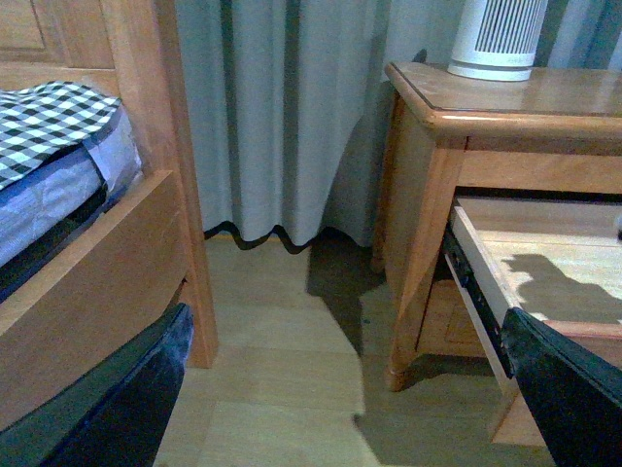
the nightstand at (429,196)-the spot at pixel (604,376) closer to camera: spot at pixel (604,376)
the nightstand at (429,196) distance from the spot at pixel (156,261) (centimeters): 34
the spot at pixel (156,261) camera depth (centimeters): 46
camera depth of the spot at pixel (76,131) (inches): 14
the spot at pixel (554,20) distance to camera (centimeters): 71
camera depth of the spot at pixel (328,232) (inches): 46
